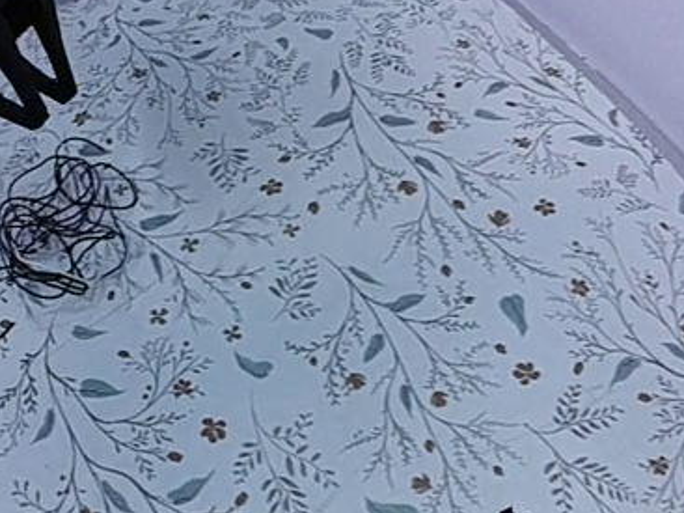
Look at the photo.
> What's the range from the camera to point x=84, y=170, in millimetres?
507 millimetres
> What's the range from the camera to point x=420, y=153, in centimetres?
50.9 centimetres
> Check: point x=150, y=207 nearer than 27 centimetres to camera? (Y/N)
N
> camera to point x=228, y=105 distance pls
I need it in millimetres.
547 millimetres
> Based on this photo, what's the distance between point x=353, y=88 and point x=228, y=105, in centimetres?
11.3 centimetres
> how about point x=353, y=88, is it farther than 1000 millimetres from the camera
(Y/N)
N
